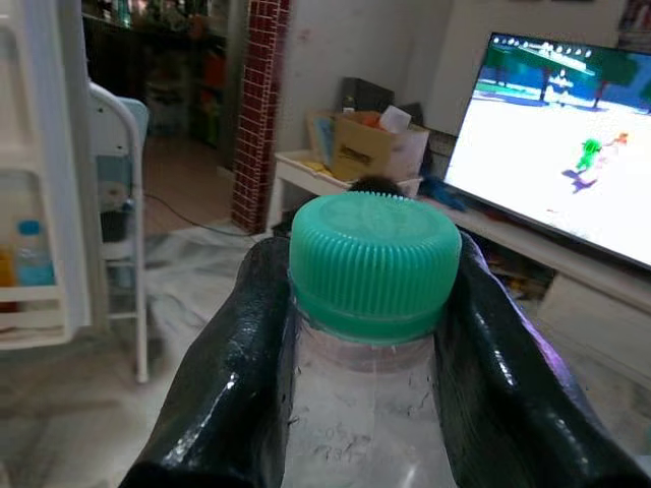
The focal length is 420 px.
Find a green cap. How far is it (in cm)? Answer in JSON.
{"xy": [373, 258], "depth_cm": 6.3}
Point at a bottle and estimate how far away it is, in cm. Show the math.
Pixel: (35, 269)
Opposite edges: (28, 219), (36, 285)
Apparent size = sqrt((36 - 28)^2 + (285 - 219)^2) = 66 px
Physical size: about 11.4 cm
Distance = focal length * physical size / apparent size = 420 * 11.4 / 66 = 72.5 cm
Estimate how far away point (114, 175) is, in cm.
90.0
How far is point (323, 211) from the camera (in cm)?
7.5
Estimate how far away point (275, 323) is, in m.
0.064
